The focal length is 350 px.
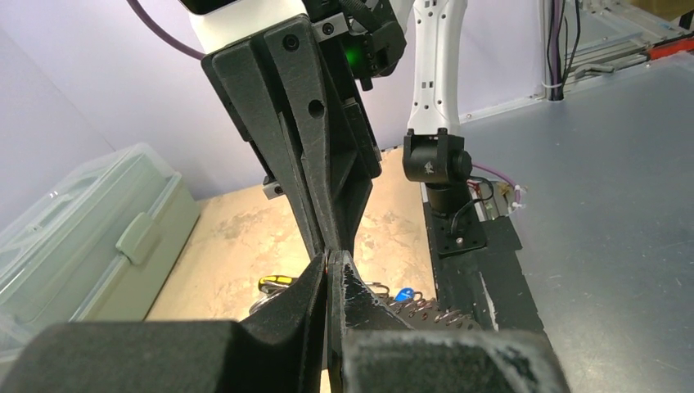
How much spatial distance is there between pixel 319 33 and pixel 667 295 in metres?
0.440

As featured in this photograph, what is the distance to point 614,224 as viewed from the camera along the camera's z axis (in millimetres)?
451

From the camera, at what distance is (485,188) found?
567mm

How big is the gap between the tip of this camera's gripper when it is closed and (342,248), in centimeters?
0.9

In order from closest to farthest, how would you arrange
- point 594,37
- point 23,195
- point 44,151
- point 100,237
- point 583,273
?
point 583,273 < point 100,237 < point 23,195 < point 44,151 < point 594,37

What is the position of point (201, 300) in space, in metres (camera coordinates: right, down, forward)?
(-0.268, 0.179, 0.622)

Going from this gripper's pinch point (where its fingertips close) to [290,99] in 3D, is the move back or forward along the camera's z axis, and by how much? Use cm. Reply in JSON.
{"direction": "forward", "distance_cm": 2.0}

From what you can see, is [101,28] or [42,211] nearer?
[42,211]

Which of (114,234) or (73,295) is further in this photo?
(114,234)

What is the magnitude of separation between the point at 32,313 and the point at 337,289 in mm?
589

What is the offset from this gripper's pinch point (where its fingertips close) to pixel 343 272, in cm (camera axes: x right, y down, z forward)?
(0.5, -0.1, -3.4)

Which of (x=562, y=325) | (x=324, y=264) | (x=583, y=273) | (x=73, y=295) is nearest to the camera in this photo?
(x=324, y=264)

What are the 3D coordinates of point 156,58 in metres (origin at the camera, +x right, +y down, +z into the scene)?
(-0.415, -0.299, 0.738)

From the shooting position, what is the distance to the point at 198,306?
0.612 meters

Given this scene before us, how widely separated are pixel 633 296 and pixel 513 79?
1.627ft

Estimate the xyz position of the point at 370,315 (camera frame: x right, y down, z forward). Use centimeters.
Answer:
(0.4, 2.7, 8.1)

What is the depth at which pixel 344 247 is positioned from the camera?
0.162 metres

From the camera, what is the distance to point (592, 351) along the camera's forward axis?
354mm

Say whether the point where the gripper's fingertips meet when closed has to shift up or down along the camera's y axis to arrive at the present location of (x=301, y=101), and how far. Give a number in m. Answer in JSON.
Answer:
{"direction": "up", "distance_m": 0.071}

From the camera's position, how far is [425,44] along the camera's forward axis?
0.462 meters

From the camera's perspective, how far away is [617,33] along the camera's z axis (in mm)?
814

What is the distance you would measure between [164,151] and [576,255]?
0.905 m

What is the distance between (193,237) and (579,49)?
99.0 cm

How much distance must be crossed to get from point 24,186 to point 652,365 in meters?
1.005

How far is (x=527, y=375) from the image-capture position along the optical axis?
0.031 metres

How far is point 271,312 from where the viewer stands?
0.273 feet

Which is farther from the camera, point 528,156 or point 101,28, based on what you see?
point 101,28
